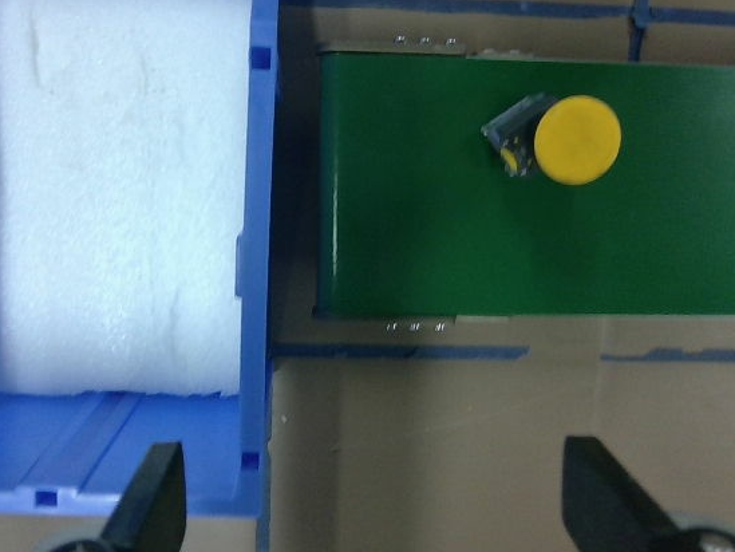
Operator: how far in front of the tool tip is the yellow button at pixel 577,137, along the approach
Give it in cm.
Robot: Approx. 16.0 cm
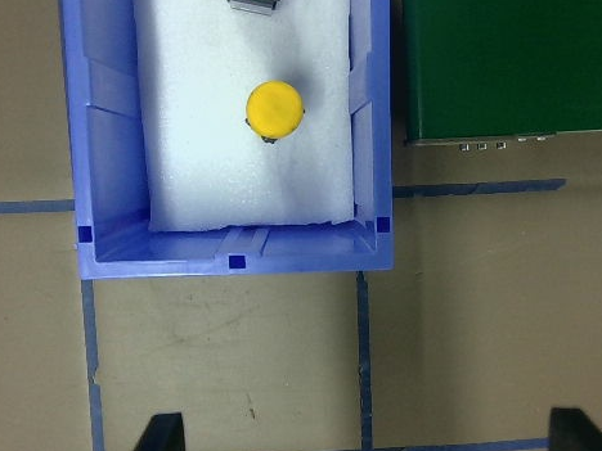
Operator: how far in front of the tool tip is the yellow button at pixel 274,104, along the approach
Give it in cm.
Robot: Approx. 26.0 cm
